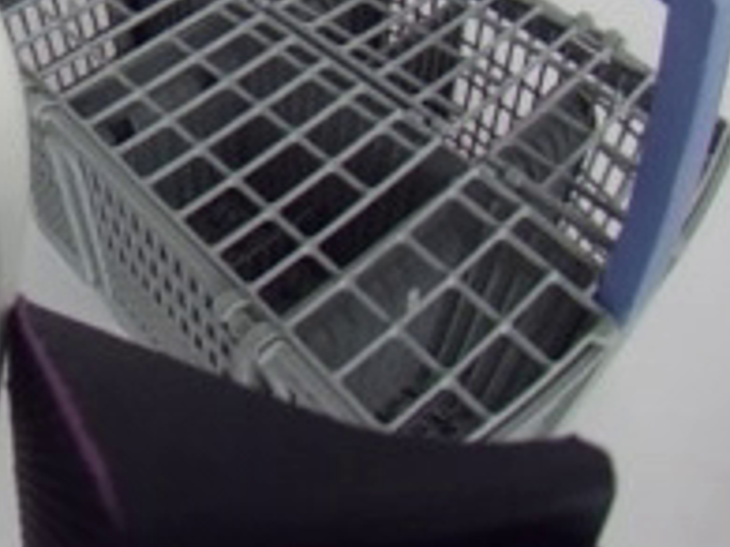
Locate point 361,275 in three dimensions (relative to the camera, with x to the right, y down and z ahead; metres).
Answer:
(-0.001, 0.000, 0.202)

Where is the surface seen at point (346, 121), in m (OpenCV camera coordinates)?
(-0.005, -0.041, 0.233)

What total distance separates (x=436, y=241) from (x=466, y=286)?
0.57 inches

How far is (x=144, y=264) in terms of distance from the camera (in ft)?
0.810

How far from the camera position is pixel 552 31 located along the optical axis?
26.4 cm

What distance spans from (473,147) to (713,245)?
0.198 metres

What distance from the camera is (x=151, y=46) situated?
24.1 cm

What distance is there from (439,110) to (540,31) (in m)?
0.056

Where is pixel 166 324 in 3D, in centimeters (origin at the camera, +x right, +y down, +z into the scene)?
(-6.3, 1.6, 26.8)

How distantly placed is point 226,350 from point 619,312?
107 mm

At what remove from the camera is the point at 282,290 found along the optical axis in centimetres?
20.4

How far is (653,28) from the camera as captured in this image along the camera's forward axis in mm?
453

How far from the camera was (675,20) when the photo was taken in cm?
14.5

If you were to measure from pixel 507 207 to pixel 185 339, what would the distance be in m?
0.106

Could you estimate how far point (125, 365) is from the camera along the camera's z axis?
0.075m

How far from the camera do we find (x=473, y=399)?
19.0 cm

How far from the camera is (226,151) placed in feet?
0.744

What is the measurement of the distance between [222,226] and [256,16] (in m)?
0.074
